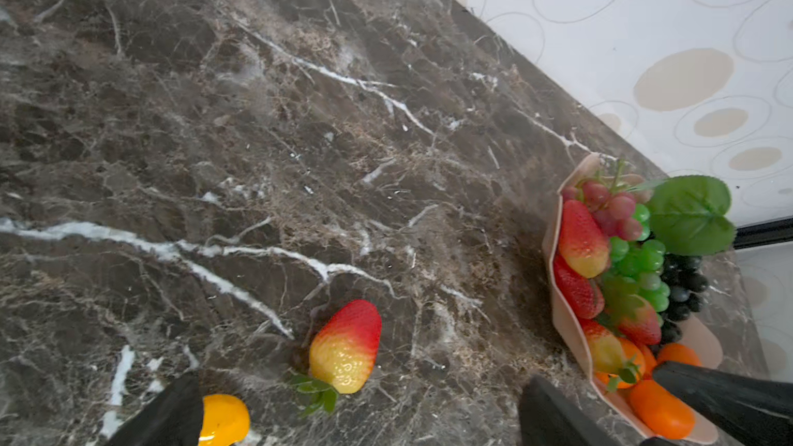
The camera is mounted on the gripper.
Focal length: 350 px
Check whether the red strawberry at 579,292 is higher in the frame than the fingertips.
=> Yes.
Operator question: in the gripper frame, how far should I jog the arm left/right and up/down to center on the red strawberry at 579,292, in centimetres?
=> Right: 18.8 centimetres, down: 10.8 centimetres.
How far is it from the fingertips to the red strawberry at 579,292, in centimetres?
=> About 27.3 centimetres.
